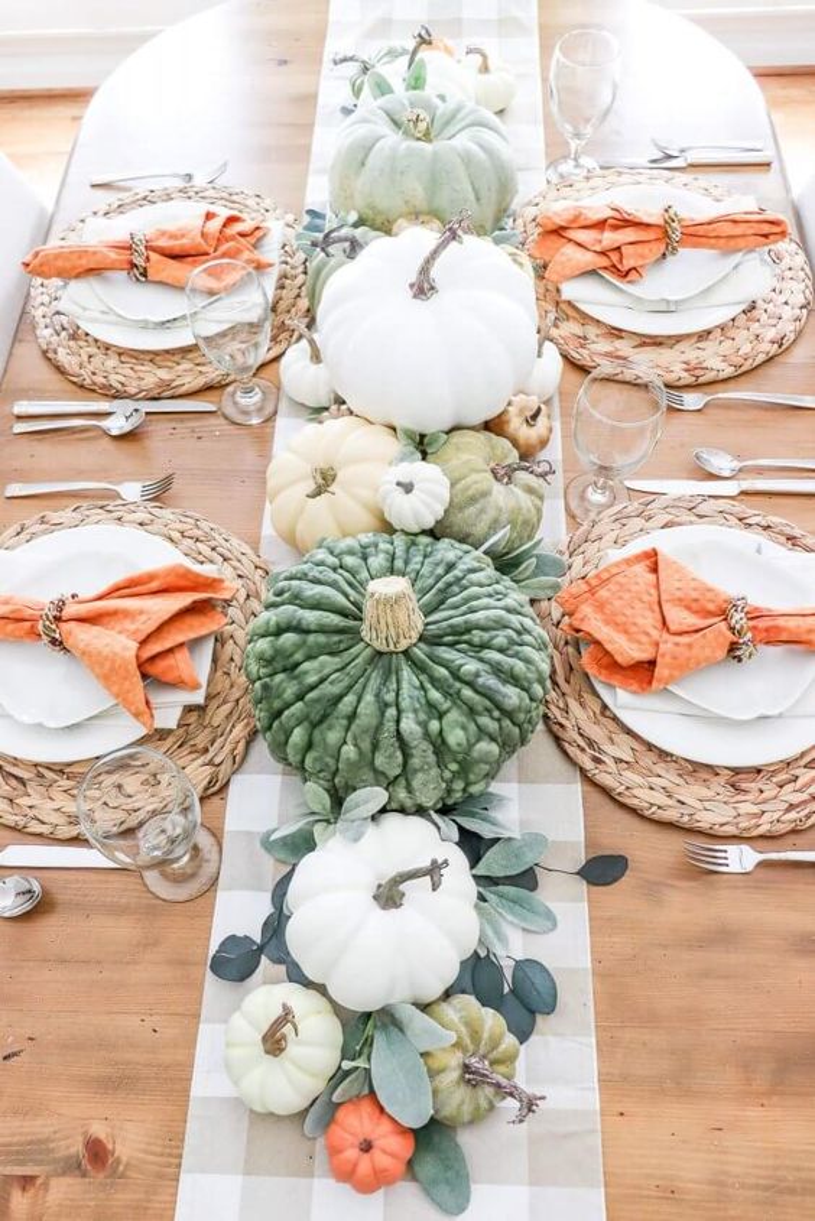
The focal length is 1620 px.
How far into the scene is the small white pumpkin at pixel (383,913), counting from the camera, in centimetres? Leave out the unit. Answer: 147.1
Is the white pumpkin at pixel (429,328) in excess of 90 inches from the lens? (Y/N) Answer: N.
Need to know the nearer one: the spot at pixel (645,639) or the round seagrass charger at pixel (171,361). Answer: spot at pixel (645,639)
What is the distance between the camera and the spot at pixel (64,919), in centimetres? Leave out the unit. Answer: 161.1
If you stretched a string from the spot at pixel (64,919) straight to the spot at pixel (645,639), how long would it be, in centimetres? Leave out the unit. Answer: 65.0
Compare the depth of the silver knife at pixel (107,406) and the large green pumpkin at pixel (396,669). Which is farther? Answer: silver knife
